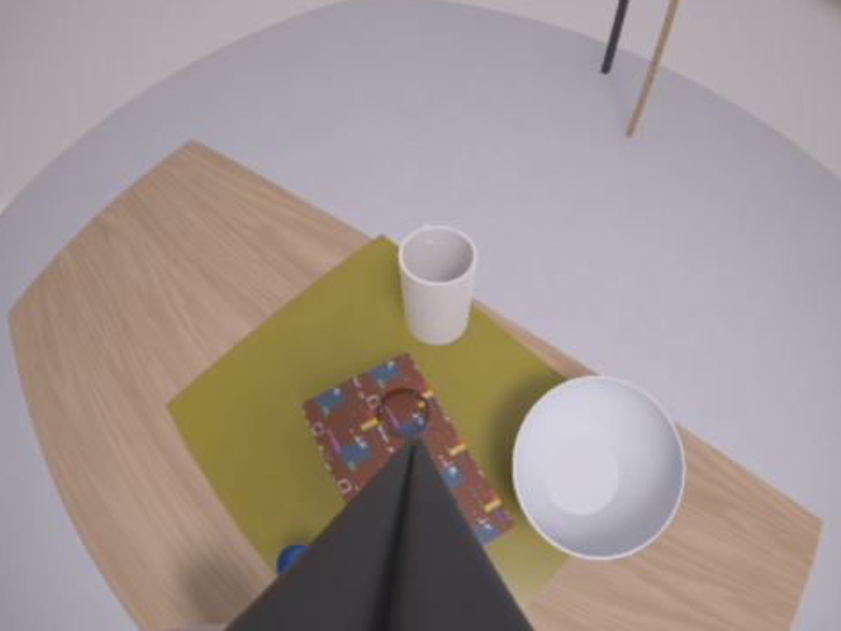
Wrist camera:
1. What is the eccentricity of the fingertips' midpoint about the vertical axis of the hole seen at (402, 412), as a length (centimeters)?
around 8.9 cm
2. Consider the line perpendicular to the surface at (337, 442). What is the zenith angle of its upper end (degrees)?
around 0 deg
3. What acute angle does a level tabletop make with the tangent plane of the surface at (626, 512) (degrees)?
around 43 deg
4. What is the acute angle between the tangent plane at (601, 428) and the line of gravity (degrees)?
around 51 deg
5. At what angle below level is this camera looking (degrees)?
around 58 deg
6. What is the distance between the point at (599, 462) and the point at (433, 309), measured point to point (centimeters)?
around 23.7 cm
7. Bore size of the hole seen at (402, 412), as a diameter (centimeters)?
around 5.2 cm
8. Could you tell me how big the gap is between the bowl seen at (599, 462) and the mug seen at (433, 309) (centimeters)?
around 12.1 cm
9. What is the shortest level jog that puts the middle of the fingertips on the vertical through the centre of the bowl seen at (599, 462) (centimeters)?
around 16.1 cm
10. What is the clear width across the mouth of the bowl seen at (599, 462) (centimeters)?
around 16.9 cm
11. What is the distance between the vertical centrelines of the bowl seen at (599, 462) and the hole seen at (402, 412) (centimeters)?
around 19.4 cm
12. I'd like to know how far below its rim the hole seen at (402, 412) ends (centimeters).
around 1.9 cm
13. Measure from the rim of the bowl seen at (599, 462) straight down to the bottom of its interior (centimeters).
around 6.2 cm
